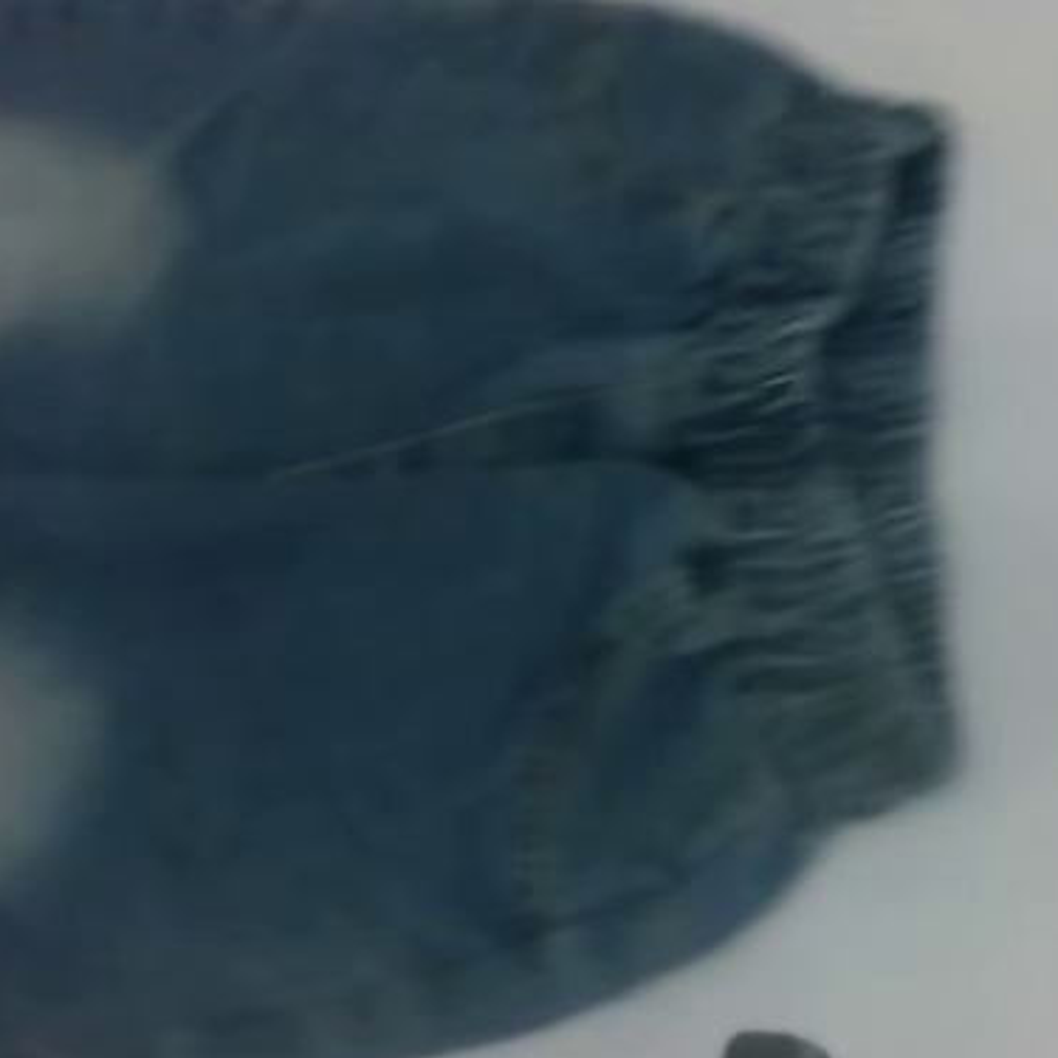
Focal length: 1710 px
Not the length, the width: how wide is the waistband, in inches? Round it. Number only. 3
What's the range from the camera to the pants, in inches? Round it. Number only. 21
What is the true 3D distance from the waistband at (x=842, y=512) to the pants at (x=311, y=562), in inches? Round it. Number only. 7
